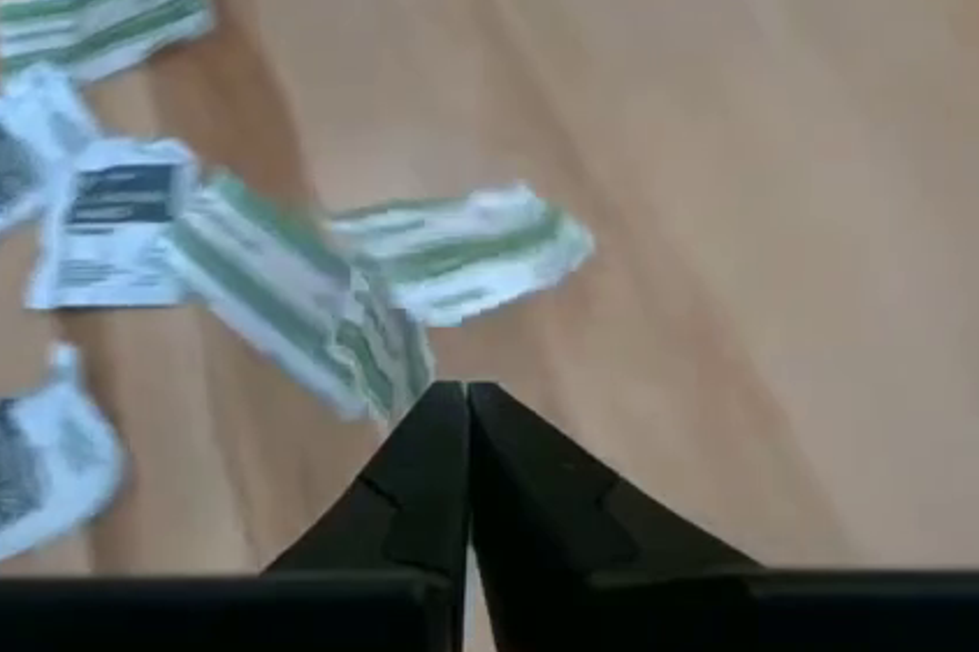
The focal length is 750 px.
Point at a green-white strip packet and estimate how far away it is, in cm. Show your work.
Position in the image: (467, 254)
Endpoints: (374, 271), (592, 240)
Apparent size = sqrt((592 - 374)^2 + (271 - 240)^2) = 220 px
Physical size: about 6.0 cm
Distance from the camera = focal length * physical size / apparent size = 750 * 6.0 / 220 = 20.5 cm
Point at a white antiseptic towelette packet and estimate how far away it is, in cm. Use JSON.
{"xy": [126, 186], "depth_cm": 23.6}
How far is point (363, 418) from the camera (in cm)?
19.6
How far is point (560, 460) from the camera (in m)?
0.078
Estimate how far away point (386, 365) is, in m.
0.200
